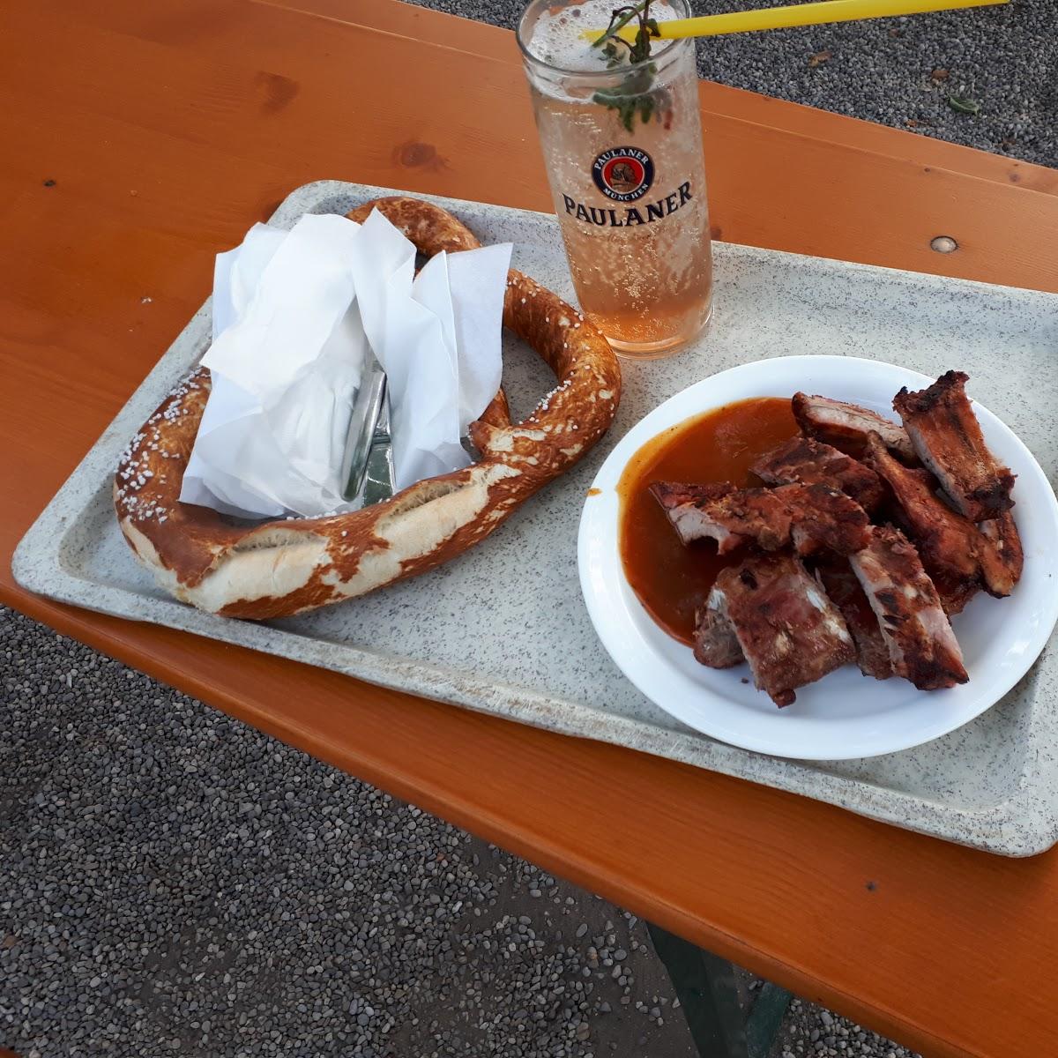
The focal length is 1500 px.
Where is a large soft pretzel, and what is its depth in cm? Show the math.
Location: (390, 524)
Edge pixels: (152, 570), (614, 359)
Size in the image = √((614 - 152)² + (570 - 359)²) = 508 px
Actual size ≈ 25.1 cm
Distance = focal length × actual size / size in the image = 1500 × 25.1 / 508 = 74.1 cm
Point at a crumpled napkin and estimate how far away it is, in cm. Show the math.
Location: (326, 353)
Edge pixels: (180, 496), (507, 245)
Size in the image = √((507 - 180)² + (496 - 245)²) = 412 px
Actual size ≈ 21.3 cm
Distance = focal length × actual size / size in the image = 1500 × 21.3 / 412 = 77.5 cm
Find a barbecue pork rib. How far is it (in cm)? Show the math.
Location: (763, 517)
Edge pixels: (662, 507), (866, 525)
Size in the image = √((866 - 662)² + (525 - 507)²) = 205 px
Actual size ≈ 9.1 cm
Distance = focal length × actual size / size in the image = 1500 × 9.1 / 205 = 66.6 cm
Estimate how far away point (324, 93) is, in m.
1.017
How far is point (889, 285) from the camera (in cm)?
79.8
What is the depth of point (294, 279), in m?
0.781
